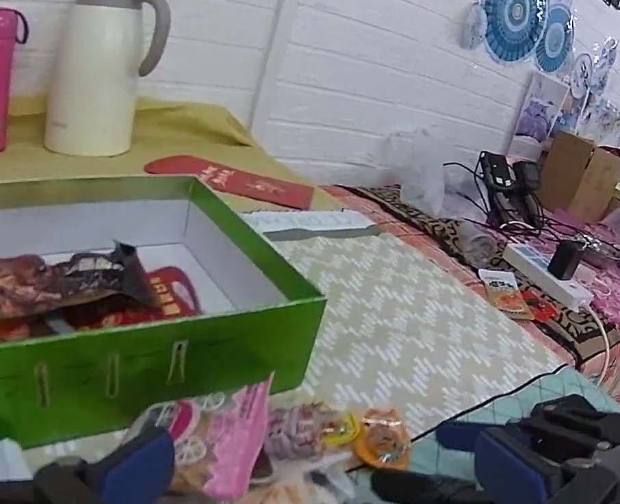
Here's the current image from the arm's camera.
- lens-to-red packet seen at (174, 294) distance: 13.9 inches
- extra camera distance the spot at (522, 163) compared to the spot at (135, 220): 32.4 inches
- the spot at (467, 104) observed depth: 49.0 inches
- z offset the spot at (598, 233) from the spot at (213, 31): 16.7 inches
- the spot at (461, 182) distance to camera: 42.5 inches
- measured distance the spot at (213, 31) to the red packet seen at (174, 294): 23.7 inches
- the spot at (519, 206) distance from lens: 48.3 inches
